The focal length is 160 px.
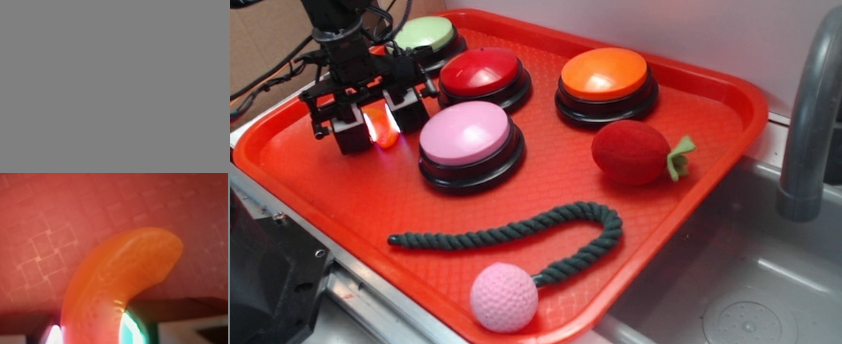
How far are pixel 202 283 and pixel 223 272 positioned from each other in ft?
0.039

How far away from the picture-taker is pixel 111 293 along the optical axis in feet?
0.199

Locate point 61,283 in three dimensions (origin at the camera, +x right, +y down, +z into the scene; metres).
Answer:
(-0.021, 0.010, 0.064)

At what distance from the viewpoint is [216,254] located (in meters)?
0.077

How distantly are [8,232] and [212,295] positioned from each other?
0.092 metres

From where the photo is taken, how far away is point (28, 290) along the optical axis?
0.061 meters

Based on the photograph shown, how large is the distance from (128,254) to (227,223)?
0.053 meters

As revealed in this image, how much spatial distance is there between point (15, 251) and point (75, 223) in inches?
1.07

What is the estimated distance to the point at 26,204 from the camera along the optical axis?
0.065 metres

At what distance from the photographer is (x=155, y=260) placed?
6.7cm

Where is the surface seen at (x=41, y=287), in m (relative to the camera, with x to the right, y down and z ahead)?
(-0.029, 0.011, 0.063)

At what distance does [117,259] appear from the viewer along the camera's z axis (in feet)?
0.202

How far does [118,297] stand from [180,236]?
39 mm

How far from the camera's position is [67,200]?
2.68 inches

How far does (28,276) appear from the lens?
0.204 feet

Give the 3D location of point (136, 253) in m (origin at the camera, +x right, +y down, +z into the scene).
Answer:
(0.009, -0.002, 0.064)

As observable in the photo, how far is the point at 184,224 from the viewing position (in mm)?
76

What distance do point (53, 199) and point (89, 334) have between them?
0.057 meters
